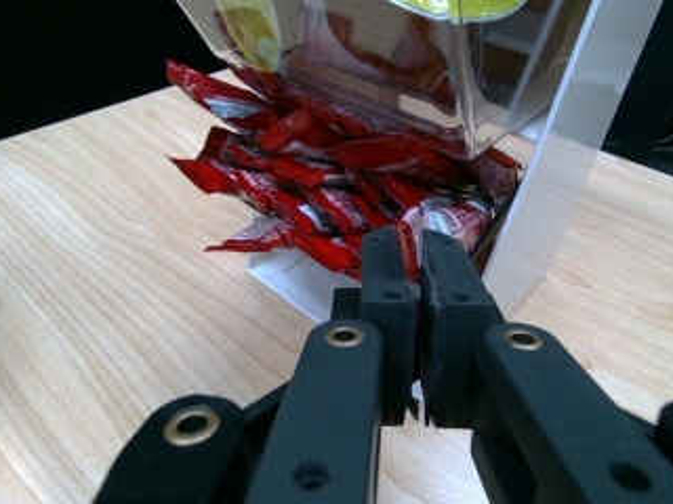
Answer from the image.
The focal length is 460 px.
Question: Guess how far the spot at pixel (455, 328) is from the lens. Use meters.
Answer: I'd estimate 0.077m.

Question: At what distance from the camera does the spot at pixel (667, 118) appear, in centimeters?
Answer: Its depth is about 124.2cm.

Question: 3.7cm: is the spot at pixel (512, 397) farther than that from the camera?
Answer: yep

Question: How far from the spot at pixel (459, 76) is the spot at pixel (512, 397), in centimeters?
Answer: They're about 7.6cm apart.

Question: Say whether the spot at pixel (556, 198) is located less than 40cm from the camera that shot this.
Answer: yep

